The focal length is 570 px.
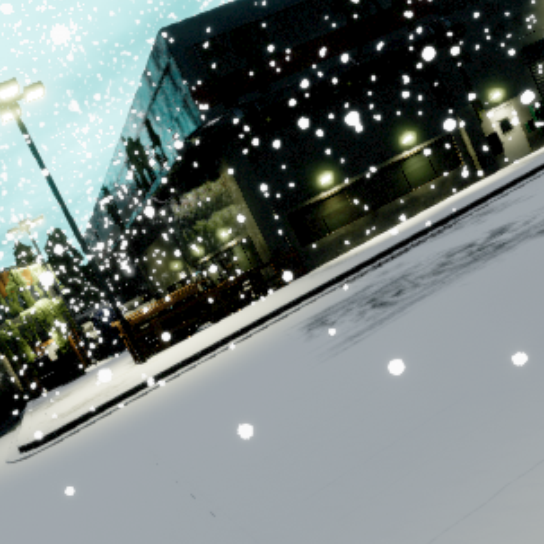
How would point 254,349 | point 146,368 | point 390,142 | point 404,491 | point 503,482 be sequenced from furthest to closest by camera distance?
point 390,142 → point 146,368 → point 254,349 → point 404,491 → point 503,482

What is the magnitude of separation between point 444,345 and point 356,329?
10.5 ft

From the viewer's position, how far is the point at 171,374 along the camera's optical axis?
14944 mm

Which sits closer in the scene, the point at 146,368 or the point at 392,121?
the point at 146,368

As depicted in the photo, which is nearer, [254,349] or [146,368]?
[254,349]

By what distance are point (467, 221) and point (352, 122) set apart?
11.3m

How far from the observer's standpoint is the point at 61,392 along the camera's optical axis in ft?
78.1

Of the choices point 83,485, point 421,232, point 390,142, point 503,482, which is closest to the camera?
point 503,482

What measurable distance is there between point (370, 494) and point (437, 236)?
14202 mm

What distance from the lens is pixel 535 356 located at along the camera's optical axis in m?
5.65

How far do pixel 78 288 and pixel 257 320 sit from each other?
184 ft

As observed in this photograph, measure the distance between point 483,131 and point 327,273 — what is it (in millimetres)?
13622

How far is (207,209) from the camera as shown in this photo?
27.5m

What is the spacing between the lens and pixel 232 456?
6.60 m

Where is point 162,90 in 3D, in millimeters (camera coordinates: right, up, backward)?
(-4954, 7800, -25851)

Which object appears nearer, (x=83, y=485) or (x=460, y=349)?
(x=460, y=349)

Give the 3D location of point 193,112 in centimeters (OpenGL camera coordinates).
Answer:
(-331, 626, -2369)

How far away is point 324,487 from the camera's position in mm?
4787

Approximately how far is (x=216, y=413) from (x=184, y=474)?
87.5 inches

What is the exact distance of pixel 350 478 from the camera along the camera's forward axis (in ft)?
15.6

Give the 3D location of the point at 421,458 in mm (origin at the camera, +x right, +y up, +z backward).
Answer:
(1154, -1498, -4595)

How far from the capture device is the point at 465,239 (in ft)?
47.8

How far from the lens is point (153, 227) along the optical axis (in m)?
36.3
